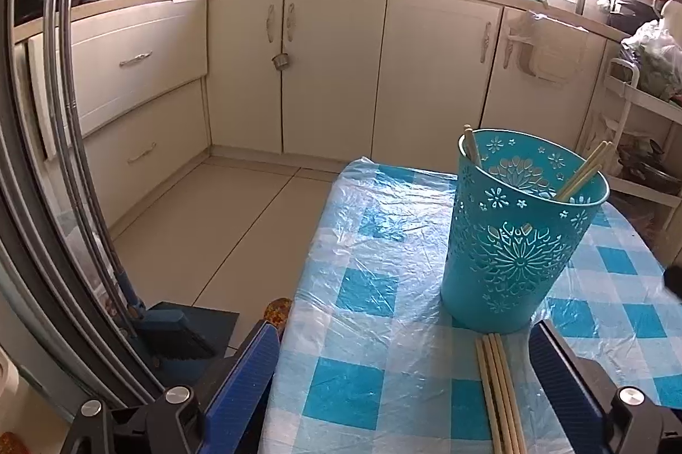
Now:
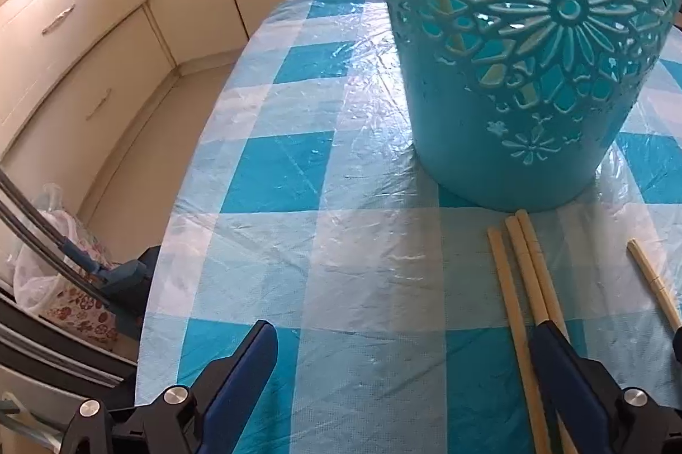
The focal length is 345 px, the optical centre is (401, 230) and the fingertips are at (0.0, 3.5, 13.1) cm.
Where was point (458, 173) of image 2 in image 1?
[463, 313]
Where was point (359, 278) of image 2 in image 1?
[413, 352]
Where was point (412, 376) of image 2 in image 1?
[436, 394]
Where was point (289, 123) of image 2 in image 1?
[371, 265]
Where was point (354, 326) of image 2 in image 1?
[410, 372]
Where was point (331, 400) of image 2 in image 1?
[398, 401]
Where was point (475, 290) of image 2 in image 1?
[467, 365]
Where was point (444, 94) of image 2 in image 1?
[467, 279]
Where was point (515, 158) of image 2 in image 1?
[491, 309]
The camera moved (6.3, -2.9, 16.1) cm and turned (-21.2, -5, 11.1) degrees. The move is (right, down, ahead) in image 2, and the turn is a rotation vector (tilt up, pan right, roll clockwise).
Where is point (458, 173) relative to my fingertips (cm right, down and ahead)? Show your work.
Match in image 1: (463, 313)
Lens distortion: too large to triangulate
Depth ≈ 14.4 cm
Right of the camera = (x - centre x) · depth / focal length = (458 - 401) · 14.4 / 345 = 2.4 cm
Down from the camera = (y - centre y) · depth / focal length = (173 - 230) · 14.4 / 345 = -2.4 cm
From the fingertips = (right, down, depth) - fingertips = (2.4, -2.4, 14.4) - (0.0, 3.5, 13.1) = (2.4, -5.9, 1.3) cm
Between the fingers? no
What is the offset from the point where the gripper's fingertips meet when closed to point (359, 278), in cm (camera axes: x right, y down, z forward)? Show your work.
Match in image 1: (413, 352)
Lens distortion: small
Corrected for the turn = (413, 352) rotated by (21.2, 5, -11.1) degrees = (452, 214)
Parallax in x = 452 - 359 = 93 px
Pixels from centre = 452 - 401 = 51 px
Depth = (focal length · move right - pixels from centre · move ahead) / parallax = (345 · 6.3 - 51 · 16.1) / 93 = (2173.5 - 821.1) / 93 = 1352.4 / 93 = 14.5 cm
Right of the camera = (x - centre x) · depth / focal length = (359 - 401) · 14.5 / 345 = -1.8 cm
Down from the camera = (y - centre y) · depth / focal length = (278 - 230) · 14.5 / 345 = 2.0 cm
From the fingertips = (right, down, depth) - fingertips = (-1.8, 2.0, 14.5) - (0.0, 3.5, 13.1) = (-1.8, -1.5, 1.4) cm
Between the fingers? no
